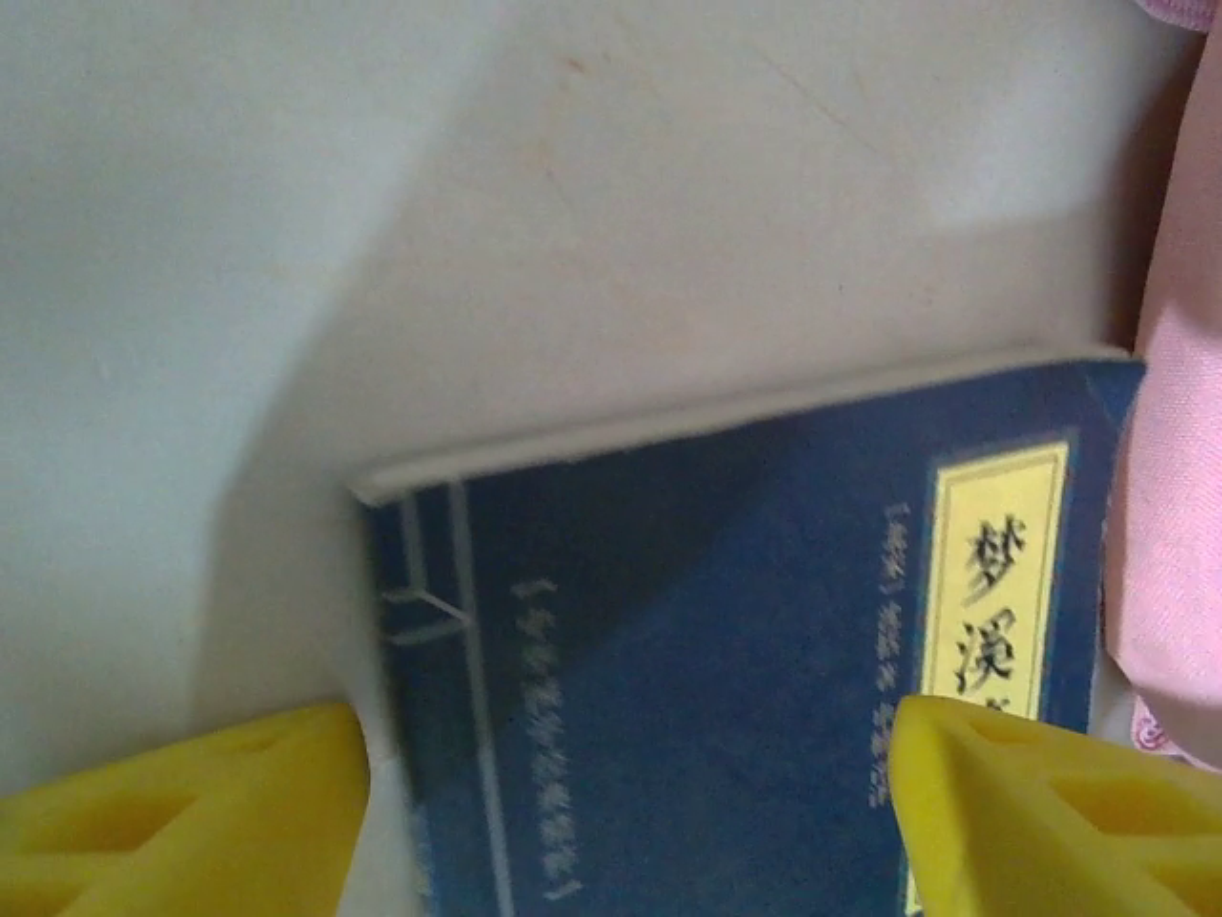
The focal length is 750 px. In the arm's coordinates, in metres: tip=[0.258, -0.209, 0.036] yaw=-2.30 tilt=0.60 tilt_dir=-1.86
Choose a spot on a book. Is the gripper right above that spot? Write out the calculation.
Book: at (747, 650)
Going straight down, the gripper lands at: (600, 708)
Gap right in the picture ≈ 0.025 m
Gap up in the picture ≈ 0.002 m
Picture right, in the arm's axes = (cos(yaw), sin(yaw)) = (cos(-2.30), sin(-2.30)) = (-0.666, -0.746)
Picture up, in the arm's axes = (-sin(yaw), cos(yaw)) = (0.746, -0.666)
Move = gap right * picture right + gap up * picture up = 0.025 * (-0.666, -0.746) + 0.002 * (0.746, -0.666) = (-0.015, -0.020) m
Goal = tip + move = (0.258, -0.209) + (-0.015, -0.020) = (0.243, -0.229) m
Distance to move = sqrt((-0.015)^2 + (-0.020)^2) = 0.025 m
Lined up (within 0.02 m)? 0.025 >= 0.02, so no
